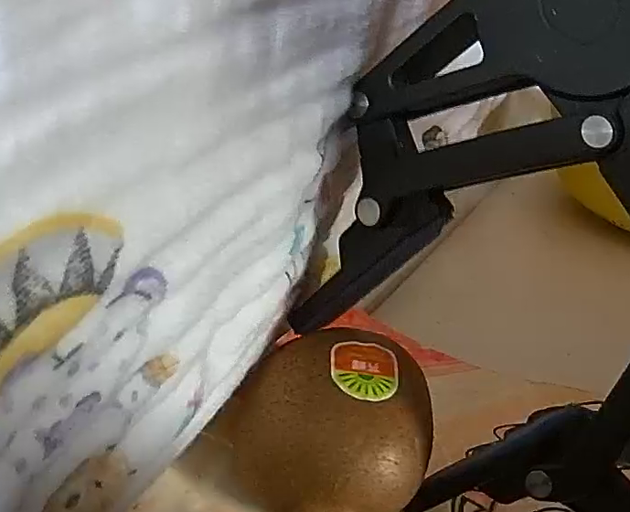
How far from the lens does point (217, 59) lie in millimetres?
103

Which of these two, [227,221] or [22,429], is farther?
[227,221]

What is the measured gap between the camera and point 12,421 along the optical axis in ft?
0.25

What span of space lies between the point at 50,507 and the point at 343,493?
8.6 centimetres

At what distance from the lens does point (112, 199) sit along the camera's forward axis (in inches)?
3.49

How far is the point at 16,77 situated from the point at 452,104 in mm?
108

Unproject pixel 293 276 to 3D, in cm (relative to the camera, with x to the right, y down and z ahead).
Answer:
(-0.5, 0.5, 15.8)

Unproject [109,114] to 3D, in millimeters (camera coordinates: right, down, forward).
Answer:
(-26, -19, 85)

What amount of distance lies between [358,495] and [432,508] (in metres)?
0.03

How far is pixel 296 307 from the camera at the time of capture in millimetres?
183

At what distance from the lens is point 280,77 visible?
0.400 ft

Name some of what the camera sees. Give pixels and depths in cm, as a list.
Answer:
- kiwi [333, 449]: 16.0 cm

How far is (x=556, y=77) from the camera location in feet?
0.45

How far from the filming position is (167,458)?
0.414 feet

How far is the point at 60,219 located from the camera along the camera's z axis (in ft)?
0.26

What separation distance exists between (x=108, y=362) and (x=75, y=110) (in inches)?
1.49

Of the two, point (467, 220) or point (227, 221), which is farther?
point (467, 220)

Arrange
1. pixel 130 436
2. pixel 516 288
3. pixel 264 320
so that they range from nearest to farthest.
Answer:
1. pixel 130 436
2. pixel 264 320
3. pixel 516 288
